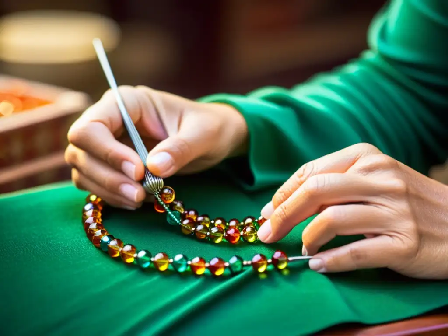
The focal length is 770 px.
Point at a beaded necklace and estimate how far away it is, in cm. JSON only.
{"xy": [190, 229], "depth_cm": 47.0}
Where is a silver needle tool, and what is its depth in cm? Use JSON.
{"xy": [133, 134], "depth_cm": 49.1}
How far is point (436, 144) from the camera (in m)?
0.582
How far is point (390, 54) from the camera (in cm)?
57.6
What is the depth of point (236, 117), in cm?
52.2
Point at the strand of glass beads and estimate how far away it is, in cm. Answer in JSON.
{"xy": [163, 257], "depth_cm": 43.8}
